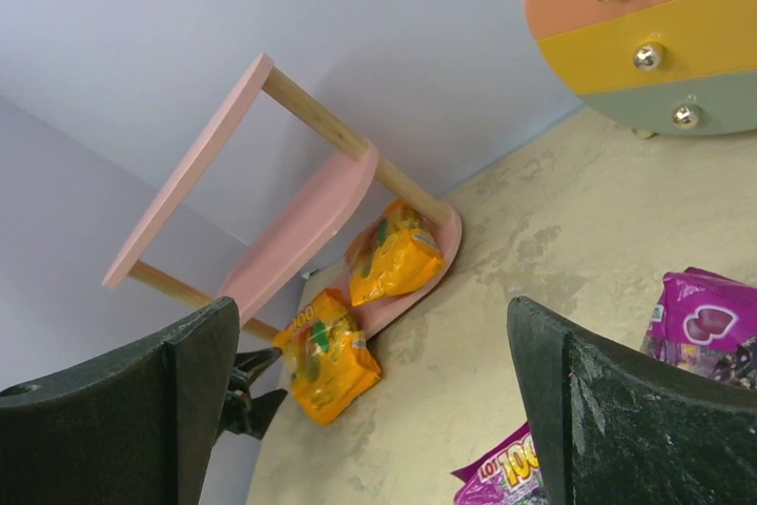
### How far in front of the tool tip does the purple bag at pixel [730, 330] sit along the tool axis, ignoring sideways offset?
about 6 cm

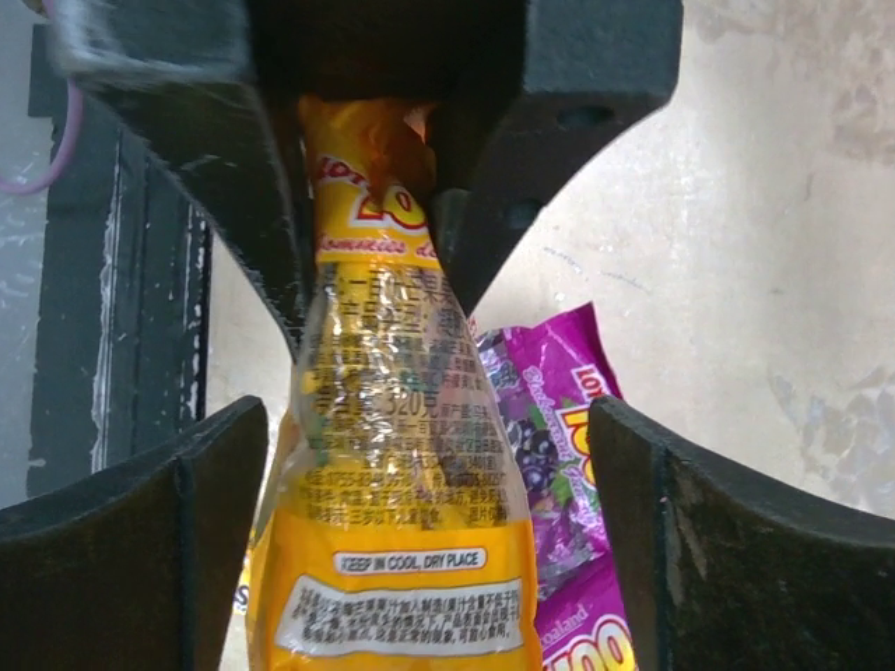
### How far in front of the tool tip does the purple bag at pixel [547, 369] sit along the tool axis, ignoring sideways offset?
about 11 cm

